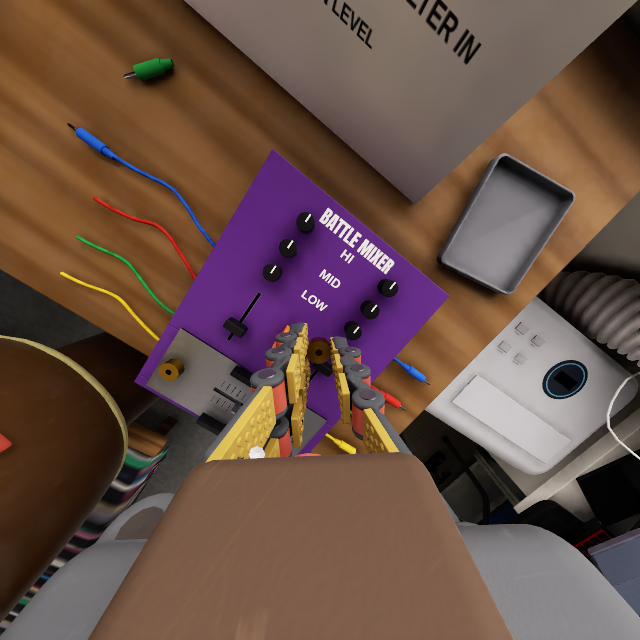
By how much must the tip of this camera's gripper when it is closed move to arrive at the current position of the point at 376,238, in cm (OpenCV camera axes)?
(5.0, -10.0, 3.4)

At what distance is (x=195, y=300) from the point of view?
0.214 meters

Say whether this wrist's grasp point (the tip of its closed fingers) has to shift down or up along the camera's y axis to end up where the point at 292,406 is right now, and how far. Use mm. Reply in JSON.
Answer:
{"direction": "down", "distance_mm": 18}

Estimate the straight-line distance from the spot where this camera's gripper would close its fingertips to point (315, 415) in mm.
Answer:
108

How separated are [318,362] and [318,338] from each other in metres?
0.019

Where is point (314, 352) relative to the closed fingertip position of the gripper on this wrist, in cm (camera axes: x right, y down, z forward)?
(-0.4, -0.3, 0.9)

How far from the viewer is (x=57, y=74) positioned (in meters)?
0.225

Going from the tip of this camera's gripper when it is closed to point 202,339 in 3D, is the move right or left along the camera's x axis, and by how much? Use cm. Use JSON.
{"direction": "left", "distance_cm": 11.5}

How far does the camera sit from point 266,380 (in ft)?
0.314

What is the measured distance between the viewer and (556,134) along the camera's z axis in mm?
241

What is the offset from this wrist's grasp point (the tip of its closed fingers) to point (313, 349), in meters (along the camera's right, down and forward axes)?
(-0.005, -0.005, 0.008)

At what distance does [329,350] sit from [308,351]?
16 millimetres

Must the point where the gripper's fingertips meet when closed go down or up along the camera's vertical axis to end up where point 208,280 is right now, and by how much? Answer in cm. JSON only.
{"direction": "up", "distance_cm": 6.4}

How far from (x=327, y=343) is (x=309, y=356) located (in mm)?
17

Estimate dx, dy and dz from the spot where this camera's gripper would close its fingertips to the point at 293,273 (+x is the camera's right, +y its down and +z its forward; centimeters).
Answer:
(-2.4, -7.1, 4.1)

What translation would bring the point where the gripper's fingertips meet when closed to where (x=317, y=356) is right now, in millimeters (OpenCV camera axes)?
(-2, 0, 10)

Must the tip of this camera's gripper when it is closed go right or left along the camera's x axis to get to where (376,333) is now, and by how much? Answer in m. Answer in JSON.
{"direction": "right", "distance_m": 0.056}

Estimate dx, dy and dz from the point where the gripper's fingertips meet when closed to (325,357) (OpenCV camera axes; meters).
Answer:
(0.005, 0.001, 0.010)

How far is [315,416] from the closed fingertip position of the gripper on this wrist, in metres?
0.109

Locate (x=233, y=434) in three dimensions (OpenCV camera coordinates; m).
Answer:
(-0.026, 0.034, 0.068)
